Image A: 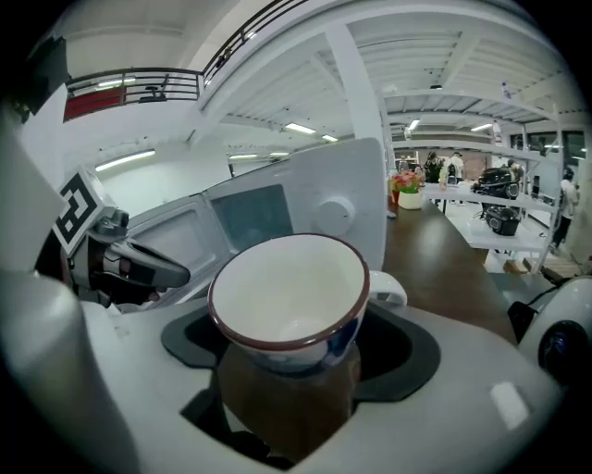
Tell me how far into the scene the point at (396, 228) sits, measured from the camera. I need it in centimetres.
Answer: 42.1 centimeters
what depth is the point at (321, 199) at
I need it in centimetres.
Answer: 14.4 centimeters
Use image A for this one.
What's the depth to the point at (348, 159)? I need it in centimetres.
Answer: 11.2 centimeters
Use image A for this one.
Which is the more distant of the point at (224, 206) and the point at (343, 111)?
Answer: The point at (343, 111)
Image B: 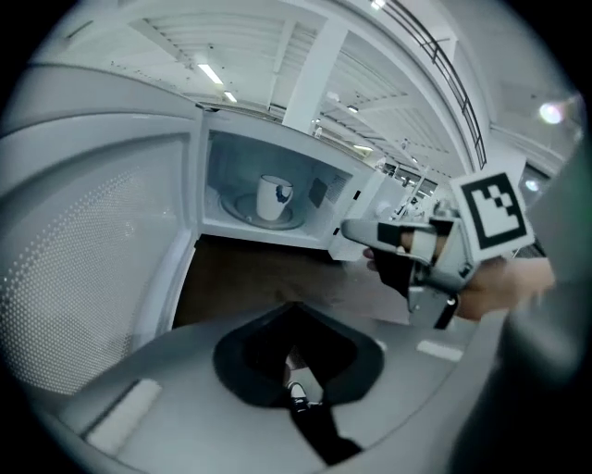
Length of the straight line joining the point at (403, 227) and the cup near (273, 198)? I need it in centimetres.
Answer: 23.3 centimeters
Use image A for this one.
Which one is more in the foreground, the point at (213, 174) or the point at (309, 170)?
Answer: The point at (309, 170)
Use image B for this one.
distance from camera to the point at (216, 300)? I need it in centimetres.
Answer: 17.9 centimeters
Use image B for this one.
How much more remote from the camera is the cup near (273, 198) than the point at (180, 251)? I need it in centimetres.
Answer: 10.7 centimeters
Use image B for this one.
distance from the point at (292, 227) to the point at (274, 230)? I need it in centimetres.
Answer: 4.8 centimeters
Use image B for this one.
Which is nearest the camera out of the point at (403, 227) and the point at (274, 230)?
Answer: The point at (403, 227)
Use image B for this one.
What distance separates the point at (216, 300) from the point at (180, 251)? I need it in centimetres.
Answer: 9.1 centimeters
